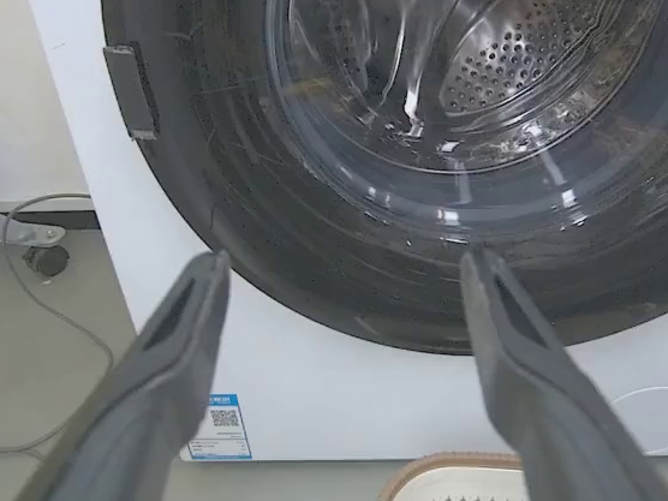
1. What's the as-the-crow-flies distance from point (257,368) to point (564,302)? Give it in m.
roughly 0.285m
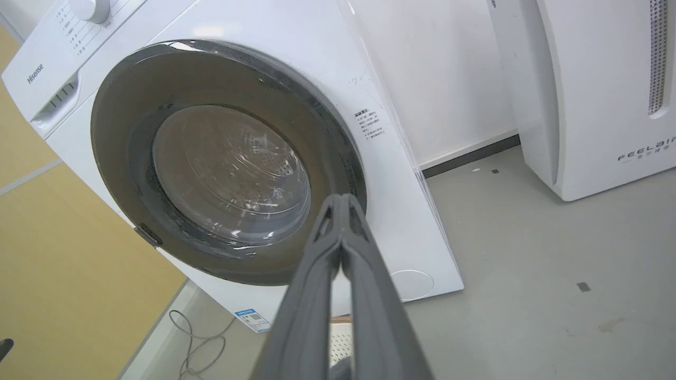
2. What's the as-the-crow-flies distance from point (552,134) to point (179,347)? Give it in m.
roughly 1.354m
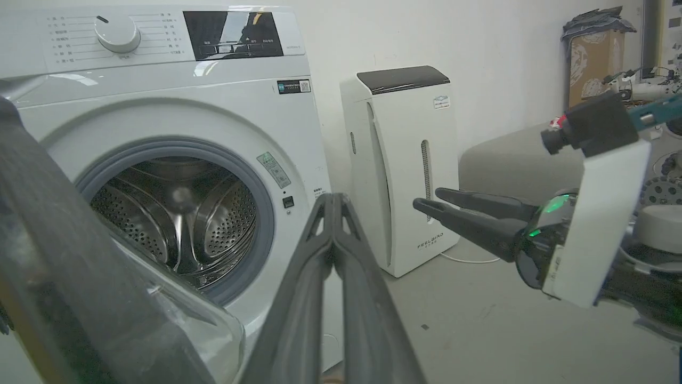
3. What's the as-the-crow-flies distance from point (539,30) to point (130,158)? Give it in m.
roughly 2.236m
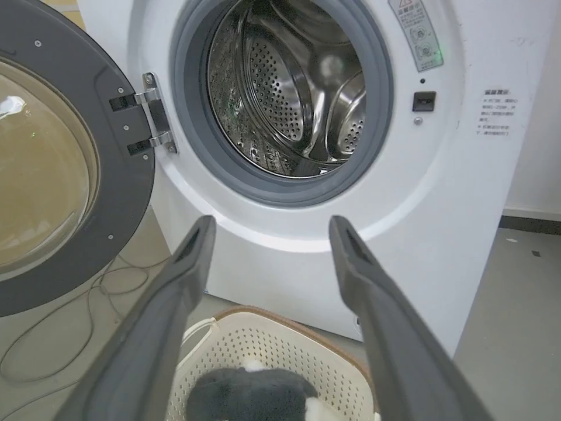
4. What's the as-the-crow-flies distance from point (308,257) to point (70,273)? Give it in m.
roughly 0.405m
